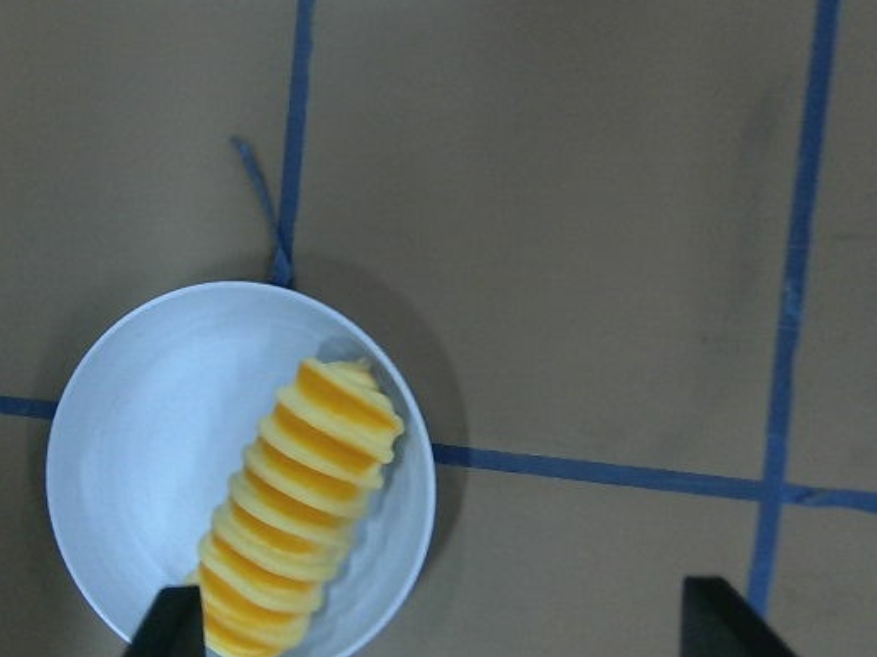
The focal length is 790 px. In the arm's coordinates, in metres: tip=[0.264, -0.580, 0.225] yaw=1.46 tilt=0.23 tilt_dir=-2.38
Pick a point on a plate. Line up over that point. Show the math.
Plate: at (163, 403)
Going straight down, the gripper lands at: (491, 447)
Error right in the picture ~ -0.171 m
Error up in the picture ~ 0.023 m
Picture right, in the arm's axes = (cos(yaw), sin(yaw)) = (cos(1.46), sin(1.46)) = (0.111, 0.994)
Picture up, in the arm's axes = (-sin(yaw), cos(yaw)) = (-0.994, 0.111)
Move = error right * picture right + error up * picture up = -0.171 * (0.111, 0.994) + 0.023 * (-0.994, 0.111) = (-0.042, -0.167) m
Goal = tip + move = (0.264, -0.580) + (-0.042, -0.167) = (0.222, -0.747) m
Distance to move = sqrt((-0.042)**2 + (-0.167)**2) = 0.172 m
Lined up before the move (within 0.02 m)? 0.172 >= 0.02, so no
